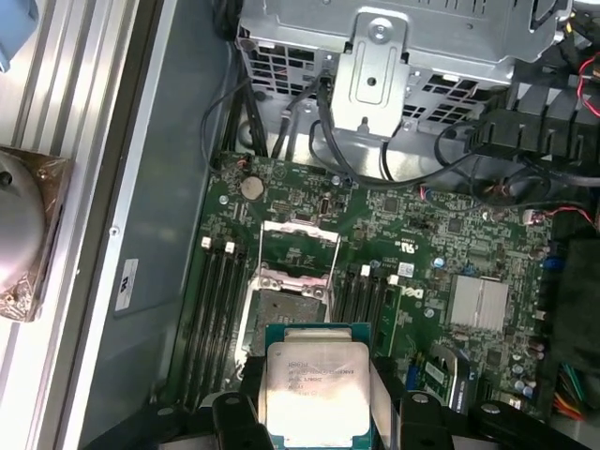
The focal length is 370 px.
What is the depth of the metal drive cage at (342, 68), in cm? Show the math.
Actual span ≈ 19.8 cm
Endpoints: (247, 68), (513, 68)
Span in pixels = 513 − 247 = 266 px
Distance = focal length × actual span ÷ span in pixels = 370 × 19.8 ÷ 266 = 27.5 cm
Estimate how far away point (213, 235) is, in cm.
32.8
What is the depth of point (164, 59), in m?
0.19
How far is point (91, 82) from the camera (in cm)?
36.4
